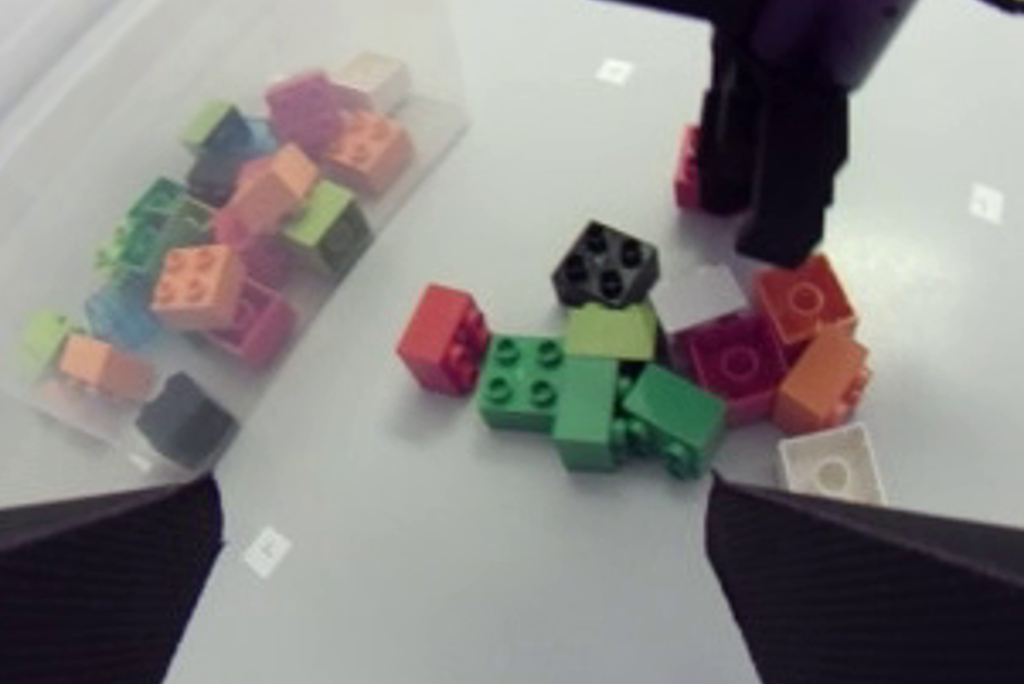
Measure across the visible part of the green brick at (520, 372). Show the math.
Real size ≈ 3.3 cm
Endpoints: (514, 425), (524, 337)
Apparent size = √((524 - 514)² + (425 - 337)²) = 89 px
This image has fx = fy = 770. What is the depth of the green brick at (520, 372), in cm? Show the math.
Depth = focal length · real size / apparent size = 770 · 3.3 / 89 = 28.6 cm
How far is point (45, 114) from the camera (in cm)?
18.0
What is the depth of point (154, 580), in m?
0.083
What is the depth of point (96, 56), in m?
0.187
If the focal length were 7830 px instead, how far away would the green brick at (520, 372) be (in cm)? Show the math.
Depth = focal length · real size / apparent size = 7830 · 3.3 / 89 = 290.3 cm
